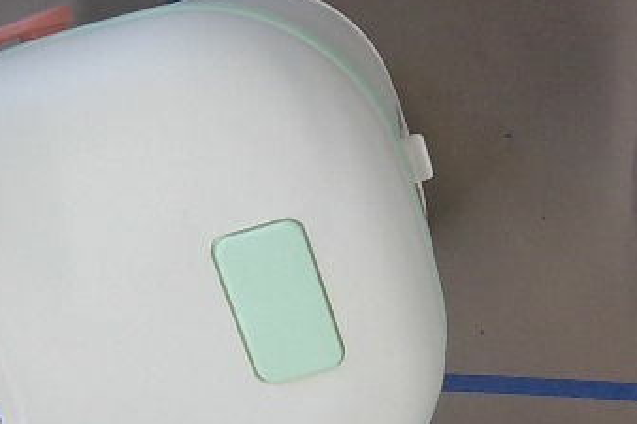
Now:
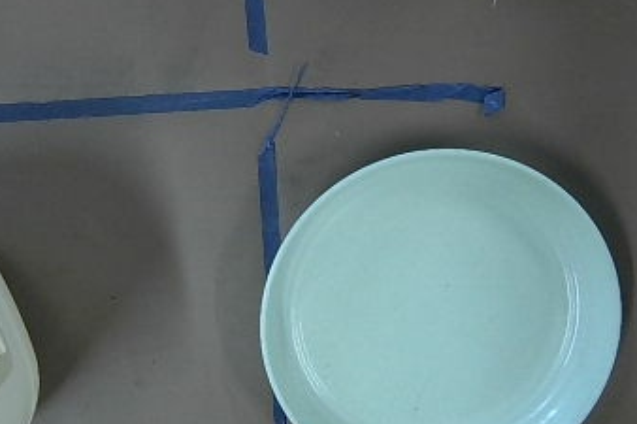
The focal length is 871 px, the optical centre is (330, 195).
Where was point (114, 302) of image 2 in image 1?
[508, 140]
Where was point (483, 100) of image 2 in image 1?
out of view
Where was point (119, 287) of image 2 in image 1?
[518, 122]
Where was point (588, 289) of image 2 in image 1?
out of view
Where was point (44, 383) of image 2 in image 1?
hidden
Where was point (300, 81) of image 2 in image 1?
out of view
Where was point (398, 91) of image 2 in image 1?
out of view
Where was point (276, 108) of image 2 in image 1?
out of view
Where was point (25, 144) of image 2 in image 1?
out of view
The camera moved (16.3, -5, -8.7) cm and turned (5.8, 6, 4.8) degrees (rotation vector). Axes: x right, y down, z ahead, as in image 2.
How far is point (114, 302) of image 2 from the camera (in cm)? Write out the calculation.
Same point in image 1: (508, 140)
Lens distortion: small
With the camera's turn undone = (508, 140) rotated by (-5.8, -6, -4.8) degrees = (413, 218)
Parallax in x = 413 - 114 = 299 px
Pixels from centre = 413 - 330 = 83 px
Depth = (focal length · move right - pixels from centre · move ahead) / parallax = (871 · 16.3 - 83 · (-8.7)) / 299 = (14197.3 - (-722.1)) / 299 = 14919.4 / 299 = 49.9 cm
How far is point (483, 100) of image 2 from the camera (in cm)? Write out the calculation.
Same point in image 1: out of view, so can't triangulate
Estimated depth ≈ 48.0 cm
